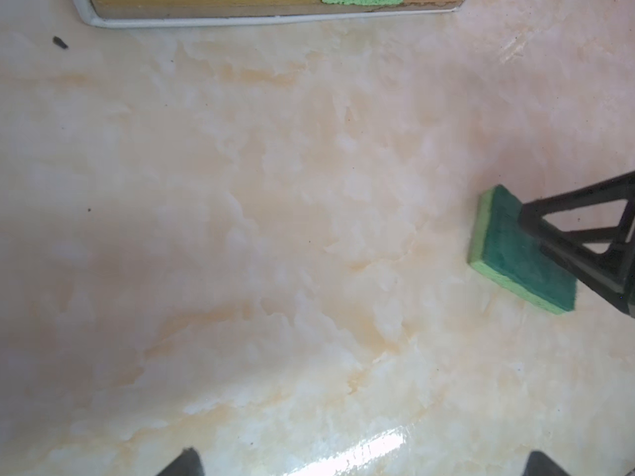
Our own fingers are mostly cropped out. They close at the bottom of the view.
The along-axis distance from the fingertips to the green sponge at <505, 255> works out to 198mm.
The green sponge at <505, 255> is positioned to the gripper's right.
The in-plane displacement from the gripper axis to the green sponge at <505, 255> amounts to 121mm right and 22mm down.
